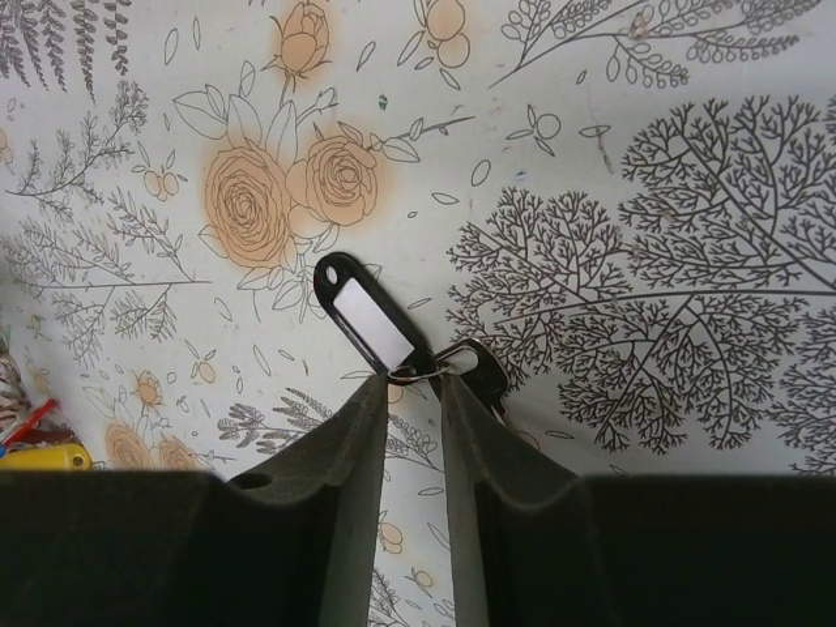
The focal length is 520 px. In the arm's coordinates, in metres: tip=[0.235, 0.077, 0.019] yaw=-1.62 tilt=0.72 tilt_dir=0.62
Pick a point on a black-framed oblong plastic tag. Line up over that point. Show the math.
Black-framed oblong plastic tag: at (382, 332)
Spot straight below the gripper: (425, 375)
Gap right in the image ~ -0.016 m
Gap up in the image ~ 0.011 m
Image right, in the arm's axes = (cos(yaw), sin(yaw)) = (cos(-1.62), sin(-1.62)) = (-0.049, -0.999)
Image up, in the arm's axes = (-sin(yaw), cos(yaw)) = (0.999, -0.049)
Move = gap right * image right + gap up * image up = -0.016 * (-0.049, -0.999) + 0.011 * (0.999, -0.049) = (0.012, 0.015) m
Target = tip + move = (0.235, 0.077) + (0.012, 0.015) = (0.247, 0.092) m
Length of the move = sqrt(0.012**2 + 0.015**2) = 0.019 m
Lined up already (within 0.02 m)? 0.019 < 0.02, so yes
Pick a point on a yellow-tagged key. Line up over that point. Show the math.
Yellow-tagged key: at (65, 456)
Spot straight below the gripper: (425, 375)
Gap right in the image ~ -0.223 m
Gap up in the image ~ -0.097 m
Image right, in the arm's axes = (cos(yaw), sin(yaw)) = (cos(-1.62), sin(-1.62)) = (-0.049, -0.999)
Image up, in the arm's axes = (-sin(yaw), cos(yaw)) = (0.999, -0.049)
Move = gap right * image right + gap up * image up = -0.223 * (-0.049, -0.999) + (-0.097) * (0.999, -0.049) = (-0.086, 0.228) m
Target = tip + move = (0.235, 0.077) + (-0.086, 0.228) = (0.149, 0.305) m
Length of the move = sqrt((-0.086)**2 + 0.228**2) = 0.244 m
Lined up already (within 0.02 m)? 0.244 >= 0.02, so no
